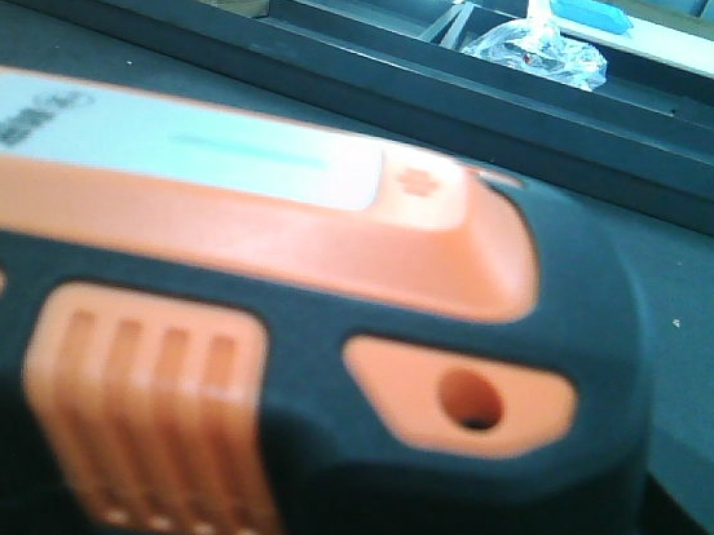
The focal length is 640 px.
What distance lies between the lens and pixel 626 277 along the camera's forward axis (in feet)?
0.231

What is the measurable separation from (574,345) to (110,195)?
49mm

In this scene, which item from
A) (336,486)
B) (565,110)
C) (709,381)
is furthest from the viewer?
(565,110)

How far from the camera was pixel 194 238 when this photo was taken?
64 millimetres

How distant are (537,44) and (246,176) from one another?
146.5 centimetres

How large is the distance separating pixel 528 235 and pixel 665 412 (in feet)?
1.509

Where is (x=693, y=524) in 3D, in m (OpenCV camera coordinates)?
(0.037, 0.028, 0.074)

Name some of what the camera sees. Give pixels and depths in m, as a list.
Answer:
- plastic bag (538, 49): 1.384 m

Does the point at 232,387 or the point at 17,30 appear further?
the point at 17,30

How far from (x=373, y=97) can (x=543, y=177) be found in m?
0.223

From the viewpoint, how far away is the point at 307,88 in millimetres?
773

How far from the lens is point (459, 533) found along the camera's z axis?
0.182 ft

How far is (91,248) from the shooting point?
0.200 ft

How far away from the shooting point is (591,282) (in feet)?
0.226

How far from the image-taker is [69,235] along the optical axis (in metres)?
0.062

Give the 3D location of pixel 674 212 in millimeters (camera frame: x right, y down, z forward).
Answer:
(363, -63, 744)

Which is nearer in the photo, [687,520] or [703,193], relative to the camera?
[687,520]

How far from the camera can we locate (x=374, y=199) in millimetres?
74
